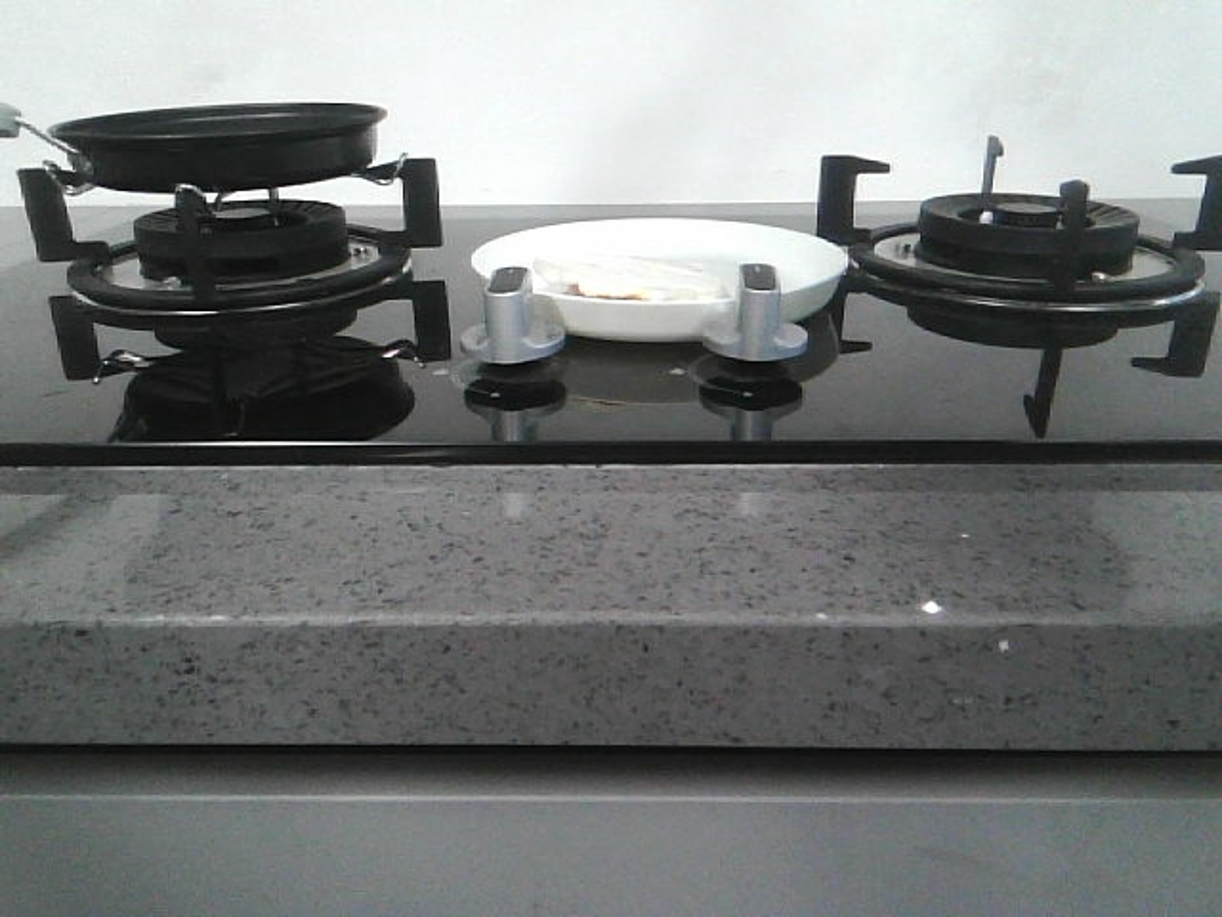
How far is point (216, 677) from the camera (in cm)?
24.0
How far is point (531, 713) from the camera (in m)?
0.24
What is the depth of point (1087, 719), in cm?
24.0
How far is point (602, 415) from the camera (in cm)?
86.4
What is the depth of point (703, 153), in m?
0.77
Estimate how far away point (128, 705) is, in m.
0.24
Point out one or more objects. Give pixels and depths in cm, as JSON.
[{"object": "black frying pan mint handle", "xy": [249, 144], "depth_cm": 43.4}, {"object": "fried egg", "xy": [581, 276], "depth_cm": 39.1}]
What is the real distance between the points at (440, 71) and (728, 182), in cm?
24.9
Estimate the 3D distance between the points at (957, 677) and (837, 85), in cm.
63.2
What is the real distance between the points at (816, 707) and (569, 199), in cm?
62.2
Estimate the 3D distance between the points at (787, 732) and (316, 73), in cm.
69.8
